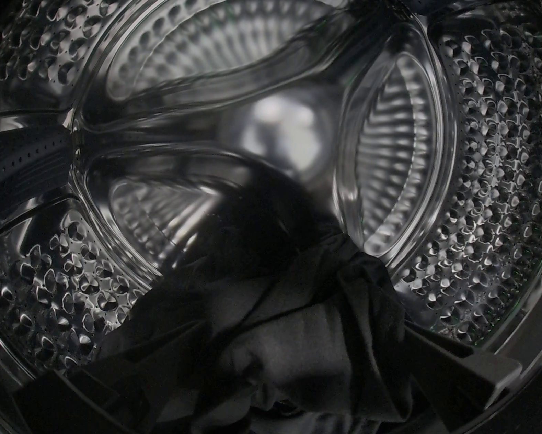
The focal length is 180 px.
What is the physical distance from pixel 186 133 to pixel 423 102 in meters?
0.316

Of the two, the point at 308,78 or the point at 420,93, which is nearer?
the point at 308,78

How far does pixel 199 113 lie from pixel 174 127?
0.027 meters

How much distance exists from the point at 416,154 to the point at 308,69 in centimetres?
22.5

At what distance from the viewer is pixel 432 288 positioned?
16.7cm

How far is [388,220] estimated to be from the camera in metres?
0.239

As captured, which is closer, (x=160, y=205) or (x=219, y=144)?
(x=219, y=144)

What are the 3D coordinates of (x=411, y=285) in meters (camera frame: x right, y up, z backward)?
(0.200, -0.097, -0.198)

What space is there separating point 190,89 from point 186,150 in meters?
0.054

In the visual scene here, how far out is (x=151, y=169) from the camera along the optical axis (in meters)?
0.162

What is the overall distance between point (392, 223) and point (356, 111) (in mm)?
185

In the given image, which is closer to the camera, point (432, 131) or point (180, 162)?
point (180, 162)

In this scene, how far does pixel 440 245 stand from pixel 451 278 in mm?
52

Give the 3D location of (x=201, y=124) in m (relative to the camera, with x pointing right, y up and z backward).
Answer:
(-0.059, 0.078, -0.139)

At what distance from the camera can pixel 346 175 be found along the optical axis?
165mm

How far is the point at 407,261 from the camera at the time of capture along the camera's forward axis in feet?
0.731

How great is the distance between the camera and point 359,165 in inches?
7.18

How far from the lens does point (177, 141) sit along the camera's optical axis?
0.481ft

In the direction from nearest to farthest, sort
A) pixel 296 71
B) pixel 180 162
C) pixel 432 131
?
pixel 296 71 → pixel 180 162 → pixel 432 131

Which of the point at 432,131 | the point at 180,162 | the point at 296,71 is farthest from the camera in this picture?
the point at 432,131

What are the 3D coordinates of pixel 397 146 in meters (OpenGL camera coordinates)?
(0.168, 0.100, -0.199)

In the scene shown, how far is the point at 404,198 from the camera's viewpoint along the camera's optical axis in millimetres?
234

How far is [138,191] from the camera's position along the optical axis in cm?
17.6
